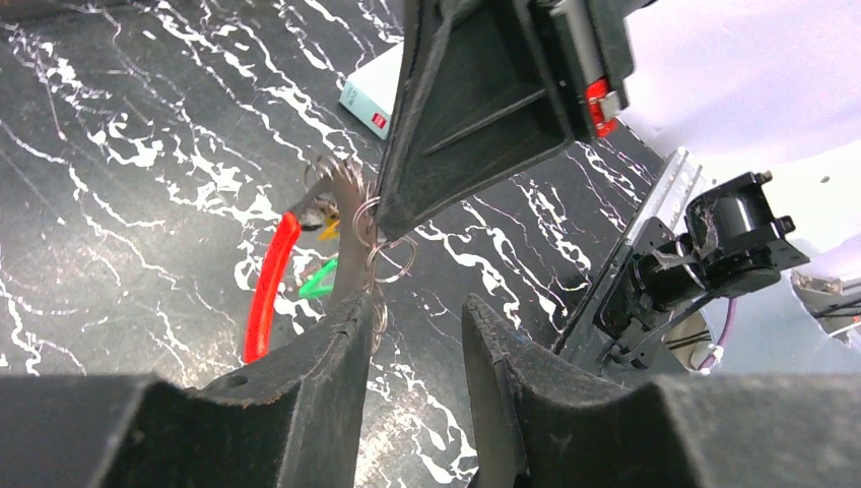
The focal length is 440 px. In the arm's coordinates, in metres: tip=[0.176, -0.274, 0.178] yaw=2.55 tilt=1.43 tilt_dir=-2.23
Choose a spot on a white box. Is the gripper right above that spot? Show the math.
White box: at (369, 92)
Where the gripper would land: (305, 396)
Error right in the picture: about 0.013 m
Error up in the picture: about 0.247 m
Picture right, in the arm's axes = (cos(yaw), sin(yaw)) = (cos(2.55), sin(2.55)) = (-0.830, 0.558)
Picture up, in the arm's axes = (-sin(yaw), cos(yaw)) = (-0.558, -0.830)
Move = error right * picture right + error up * picture up = 0.013 * (-0.830, 0.558) + 0.247 * (-0.558, -0.830) = (-0.149, -0.198) m
Target = tip + move = (0.176, -0.274) + (-0.149, -0.198) = (0.027, -0.472) m
Length of the move = sqrt((-0.149)^2 + (-0.198)^2) = 0.248 m
Lined up (within 0.02 m)? 0.248 >= 0.02, so no
